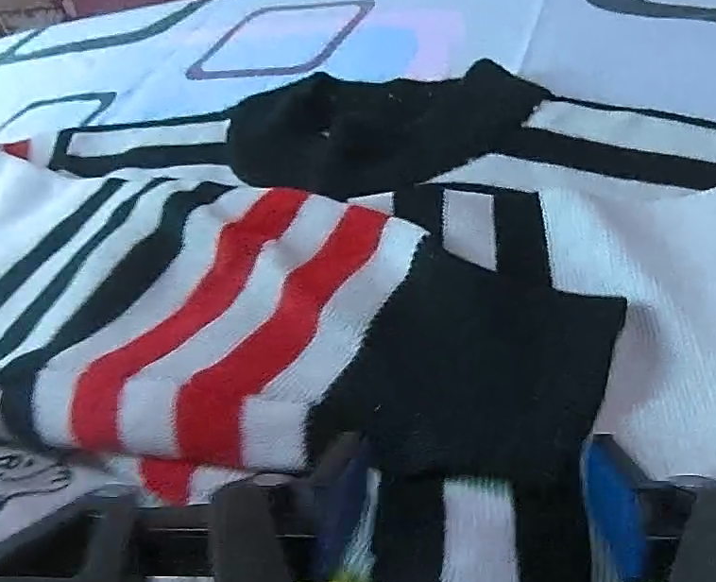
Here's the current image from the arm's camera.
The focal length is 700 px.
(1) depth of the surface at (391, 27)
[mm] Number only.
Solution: 417
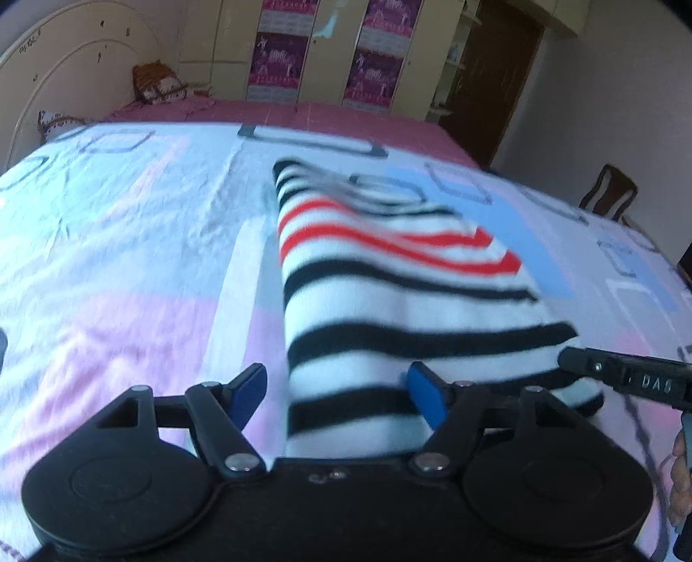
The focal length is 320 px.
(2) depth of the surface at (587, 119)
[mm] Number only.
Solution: 1870
